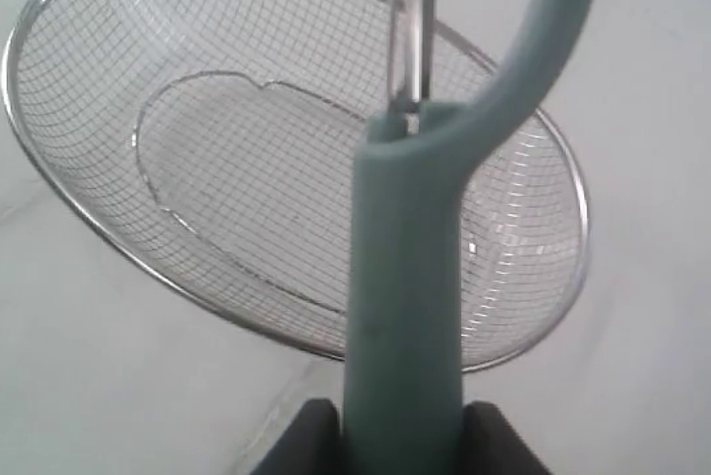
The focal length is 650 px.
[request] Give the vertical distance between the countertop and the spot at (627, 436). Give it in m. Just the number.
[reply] 0.000
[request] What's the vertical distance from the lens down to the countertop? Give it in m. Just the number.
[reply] 0.340
